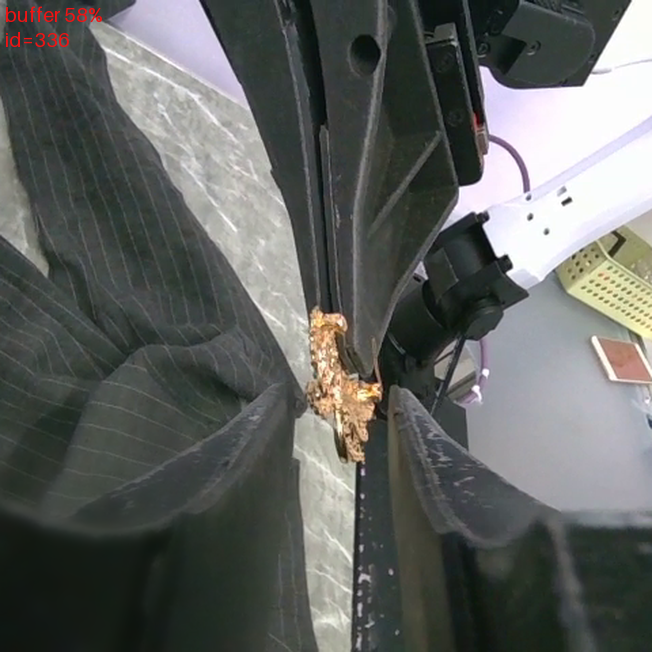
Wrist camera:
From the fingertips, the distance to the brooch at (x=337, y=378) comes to 1.3 cm.
